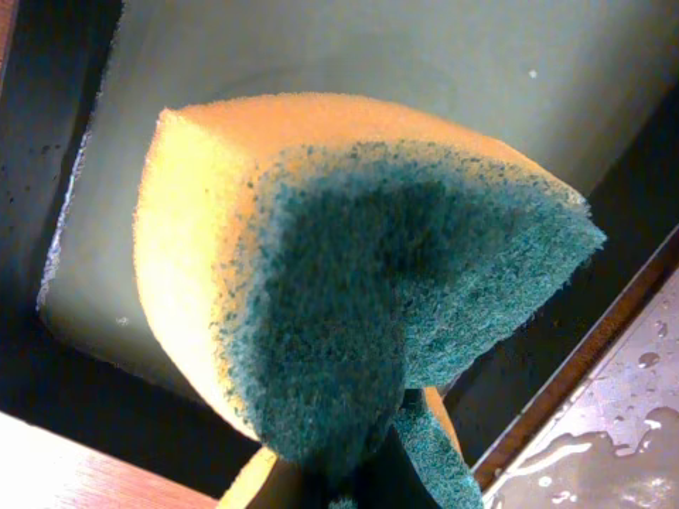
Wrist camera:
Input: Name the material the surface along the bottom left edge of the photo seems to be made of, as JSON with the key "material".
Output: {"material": "wood"}
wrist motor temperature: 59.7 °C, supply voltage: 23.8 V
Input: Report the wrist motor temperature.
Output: 59.7 °C
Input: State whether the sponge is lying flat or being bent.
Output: Being bent.
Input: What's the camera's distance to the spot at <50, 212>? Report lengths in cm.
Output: 17.2 centimetres, roughly.
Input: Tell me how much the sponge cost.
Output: Can't tell from the photo.
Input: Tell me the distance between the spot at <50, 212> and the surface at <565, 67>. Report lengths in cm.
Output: Around 19.0 centimetres, point to point.
